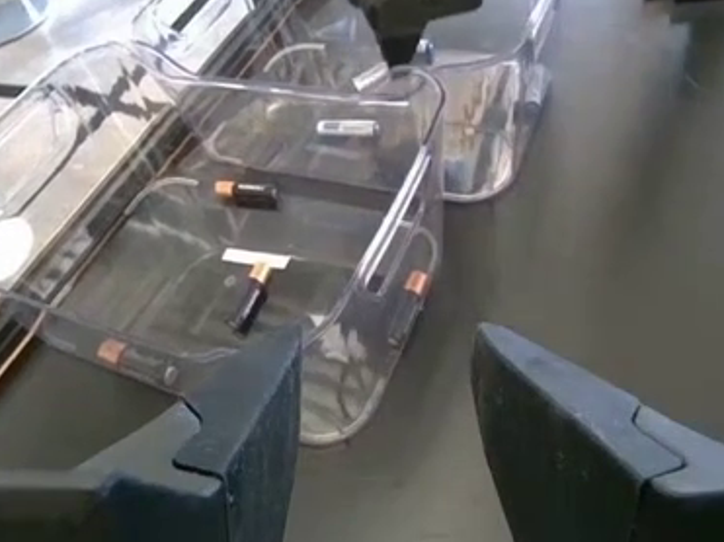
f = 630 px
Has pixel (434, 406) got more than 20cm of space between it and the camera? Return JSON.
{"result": true}

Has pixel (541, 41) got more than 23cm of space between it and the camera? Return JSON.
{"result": true}

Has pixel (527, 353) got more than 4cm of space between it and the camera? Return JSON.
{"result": true}

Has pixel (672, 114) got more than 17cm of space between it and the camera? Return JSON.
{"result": true}

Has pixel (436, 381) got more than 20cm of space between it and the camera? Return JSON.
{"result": true}

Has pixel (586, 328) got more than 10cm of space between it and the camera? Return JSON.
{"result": true}

